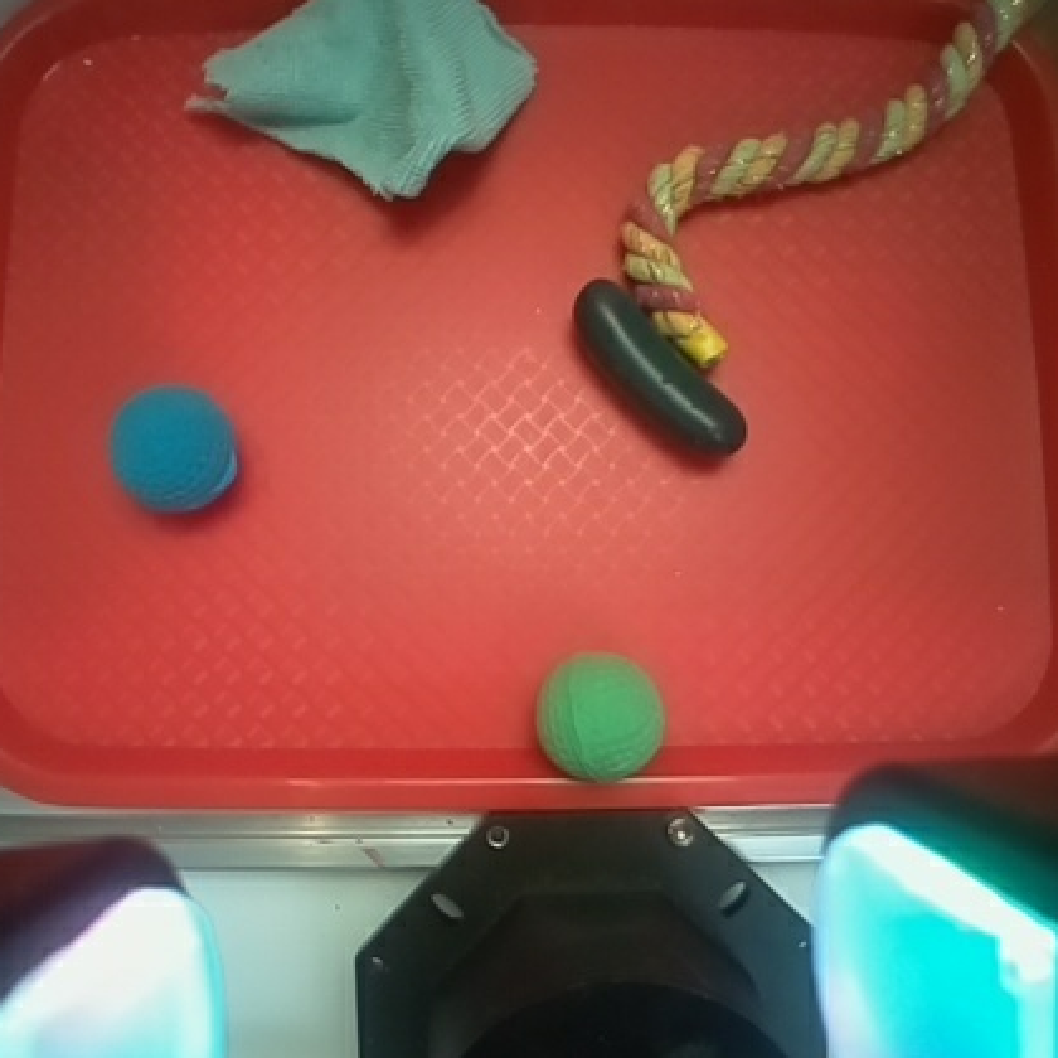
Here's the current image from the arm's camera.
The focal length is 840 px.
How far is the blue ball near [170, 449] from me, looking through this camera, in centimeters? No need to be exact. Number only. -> 25
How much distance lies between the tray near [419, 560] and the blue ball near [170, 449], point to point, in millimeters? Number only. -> 85
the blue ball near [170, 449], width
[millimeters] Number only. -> 38
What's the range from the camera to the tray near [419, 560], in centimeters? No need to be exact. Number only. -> 28
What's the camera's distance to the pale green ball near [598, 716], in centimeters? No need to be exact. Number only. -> 25
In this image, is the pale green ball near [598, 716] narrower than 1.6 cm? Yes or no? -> No
